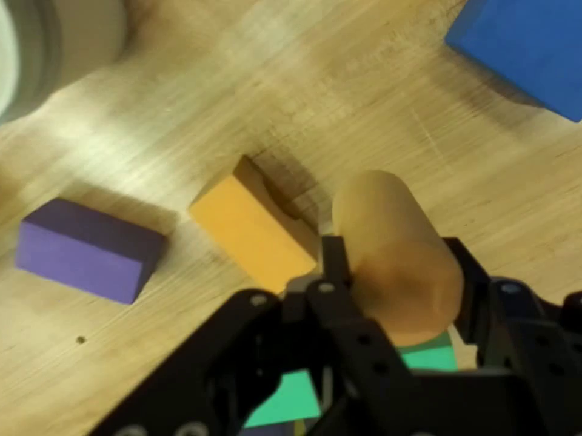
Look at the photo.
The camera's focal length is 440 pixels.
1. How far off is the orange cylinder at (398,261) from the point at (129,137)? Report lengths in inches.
Close to 8.2 inches.
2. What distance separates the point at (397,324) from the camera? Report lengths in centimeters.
The point at (397,324) sits about 14.1 centimeters away.
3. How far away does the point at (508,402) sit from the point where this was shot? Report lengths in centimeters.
It's 8.5 centimeters away.
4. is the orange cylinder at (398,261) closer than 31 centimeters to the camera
yes
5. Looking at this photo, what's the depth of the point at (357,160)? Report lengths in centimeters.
I'd estimate 27.5 centimeters.
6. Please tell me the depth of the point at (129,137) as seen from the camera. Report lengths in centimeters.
I'd say 28.3 centimeters.
